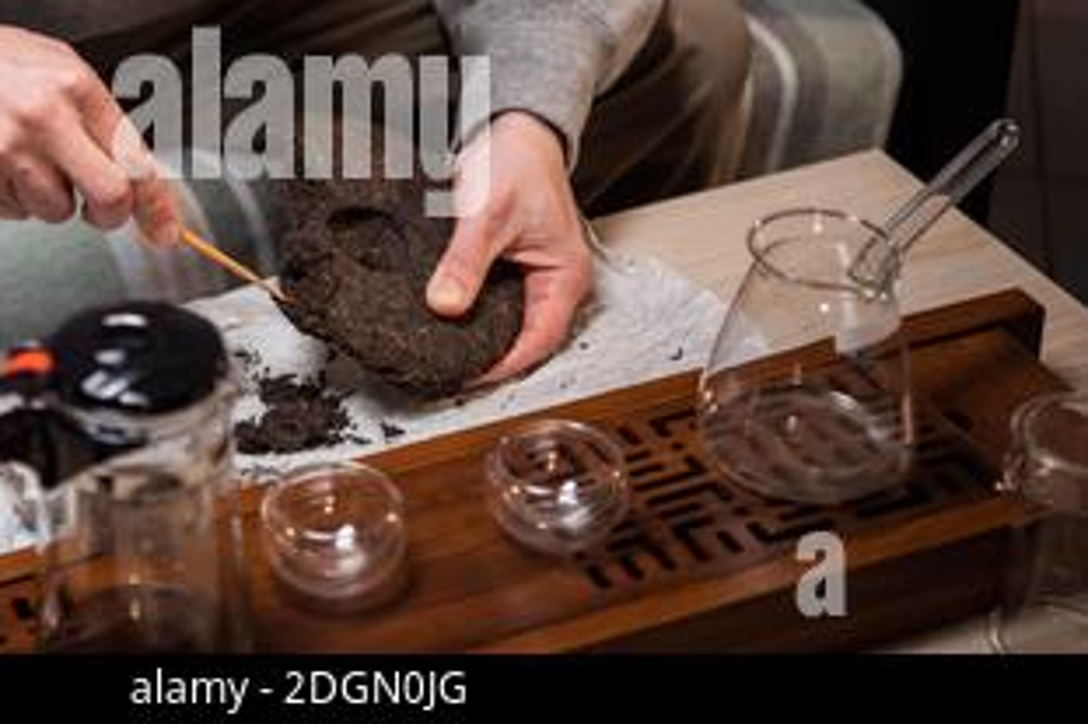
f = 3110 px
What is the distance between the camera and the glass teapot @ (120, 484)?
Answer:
The camera is 110.1 cm from the glass teapot @ (120, 484).
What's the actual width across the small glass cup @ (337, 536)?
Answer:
Best guess: 5.6 cm.
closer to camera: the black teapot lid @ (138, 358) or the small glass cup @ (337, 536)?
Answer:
The black teapot lid.
